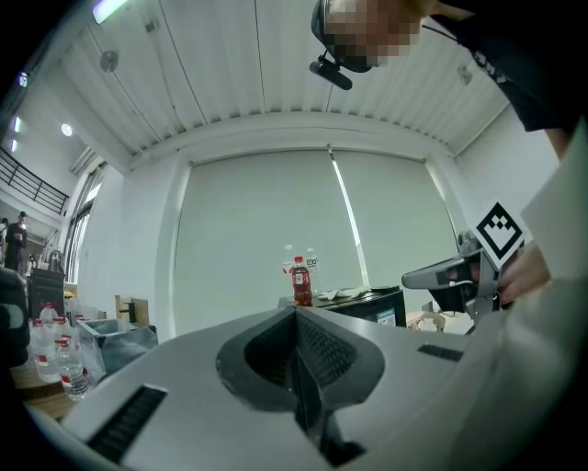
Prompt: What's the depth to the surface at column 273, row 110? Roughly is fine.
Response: 4 feet

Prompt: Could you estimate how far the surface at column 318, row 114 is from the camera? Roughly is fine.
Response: 4 feet

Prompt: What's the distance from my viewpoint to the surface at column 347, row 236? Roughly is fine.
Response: 4 feet

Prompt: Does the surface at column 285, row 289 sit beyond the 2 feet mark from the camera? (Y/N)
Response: Y

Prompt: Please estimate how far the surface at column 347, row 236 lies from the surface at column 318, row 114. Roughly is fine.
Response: 5 feet

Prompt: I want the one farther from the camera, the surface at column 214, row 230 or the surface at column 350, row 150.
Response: The surface at column 350, row 150

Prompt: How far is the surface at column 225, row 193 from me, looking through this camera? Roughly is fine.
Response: 4 feet

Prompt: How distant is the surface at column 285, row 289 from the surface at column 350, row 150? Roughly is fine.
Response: 6 feet

